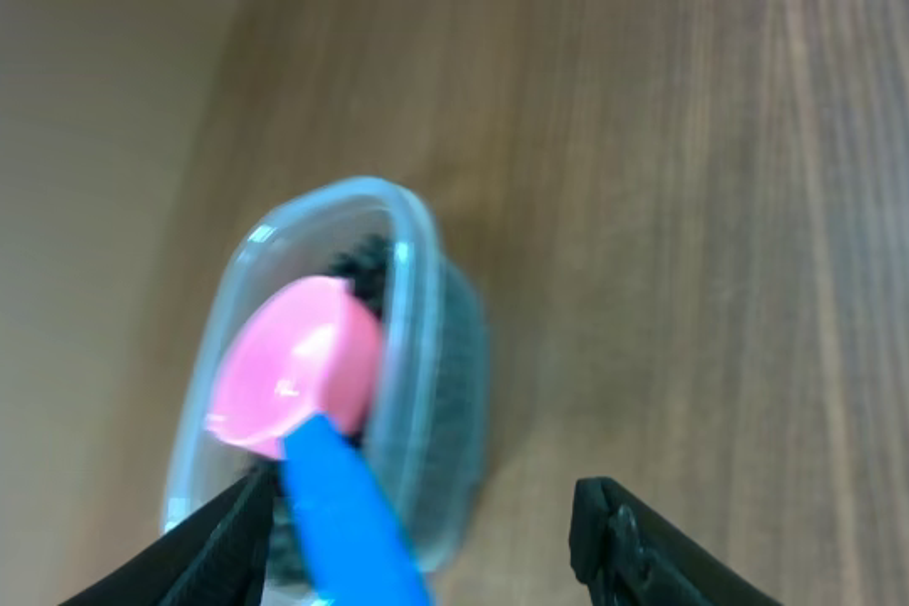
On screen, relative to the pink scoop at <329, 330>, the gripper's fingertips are lower.
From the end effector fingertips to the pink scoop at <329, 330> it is 4.6 in.
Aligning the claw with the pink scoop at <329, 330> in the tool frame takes 1.5 in to the left and 0.9 in down.
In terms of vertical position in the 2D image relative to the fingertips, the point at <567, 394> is further up.
